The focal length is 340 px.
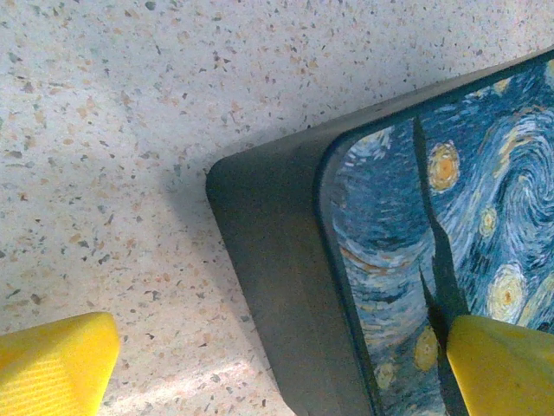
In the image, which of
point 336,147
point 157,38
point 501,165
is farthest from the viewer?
point 157,38

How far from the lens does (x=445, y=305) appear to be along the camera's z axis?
0.292 feet

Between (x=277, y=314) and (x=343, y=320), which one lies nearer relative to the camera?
(x=343, y=320)

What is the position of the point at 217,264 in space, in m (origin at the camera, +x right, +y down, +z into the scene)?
(-0.024, 0.023, 0.136)

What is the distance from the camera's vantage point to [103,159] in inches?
4.43

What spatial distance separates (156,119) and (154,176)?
0.020m

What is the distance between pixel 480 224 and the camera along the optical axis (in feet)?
0.310

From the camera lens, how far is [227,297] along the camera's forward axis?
13.9 centimetres

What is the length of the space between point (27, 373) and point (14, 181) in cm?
6.3

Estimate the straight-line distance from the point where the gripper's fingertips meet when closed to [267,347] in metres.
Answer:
0.053

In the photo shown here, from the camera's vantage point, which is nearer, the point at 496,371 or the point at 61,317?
the point at 496,371

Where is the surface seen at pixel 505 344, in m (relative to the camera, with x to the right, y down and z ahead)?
(0.049, 0.029, 0.071)

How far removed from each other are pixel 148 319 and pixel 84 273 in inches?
1.11

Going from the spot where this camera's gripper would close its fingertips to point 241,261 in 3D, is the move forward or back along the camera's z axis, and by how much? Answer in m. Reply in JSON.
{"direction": "forward", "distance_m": 0.030}

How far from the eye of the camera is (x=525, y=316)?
0.368 feet

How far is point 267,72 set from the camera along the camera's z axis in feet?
0.462

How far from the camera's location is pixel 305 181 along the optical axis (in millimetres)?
68

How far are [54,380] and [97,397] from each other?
0.80 inches

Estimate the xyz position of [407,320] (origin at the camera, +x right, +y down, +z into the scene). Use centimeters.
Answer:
(3.2, 2.7, 8.2)

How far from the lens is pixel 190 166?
0.418 feet

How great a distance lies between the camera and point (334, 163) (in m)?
0.067

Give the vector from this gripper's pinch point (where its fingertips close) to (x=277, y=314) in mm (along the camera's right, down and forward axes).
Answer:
(-1, 1, 18)

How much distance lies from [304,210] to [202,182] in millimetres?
70

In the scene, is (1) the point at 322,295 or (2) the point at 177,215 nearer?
(1) the point at 322,295

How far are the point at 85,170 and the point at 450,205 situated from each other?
111 millimetres

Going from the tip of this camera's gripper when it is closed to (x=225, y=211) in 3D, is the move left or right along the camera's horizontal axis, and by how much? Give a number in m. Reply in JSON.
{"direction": "left", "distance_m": 0.019}

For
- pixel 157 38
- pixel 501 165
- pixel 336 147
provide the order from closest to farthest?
1. pixel 336 147
2. pixel 501 165
3. pixel 157 38
